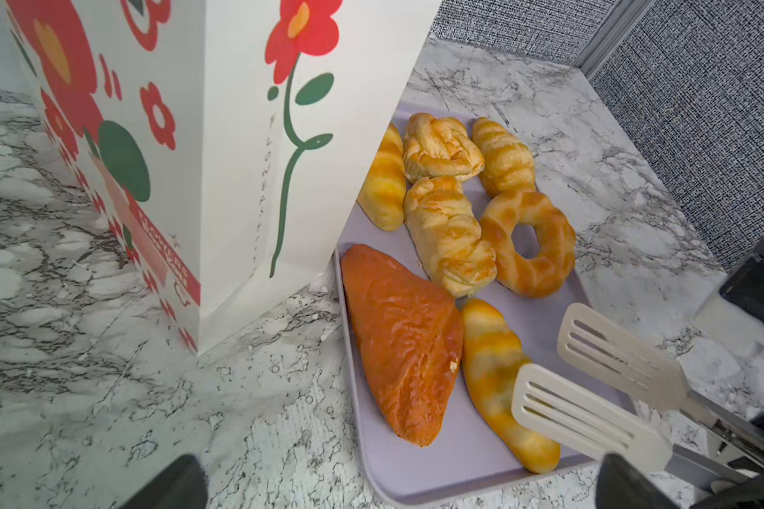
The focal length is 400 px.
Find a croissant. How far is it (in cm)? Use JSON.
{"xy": [457, 258], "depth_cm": 35.0}
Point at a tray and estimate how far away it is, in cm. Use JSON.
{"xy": [465, 465], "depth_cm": 29.5}
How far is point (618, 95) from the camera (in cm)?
78.2
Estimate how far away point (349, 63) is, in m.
0.16
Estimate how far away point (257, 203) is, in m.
0.18
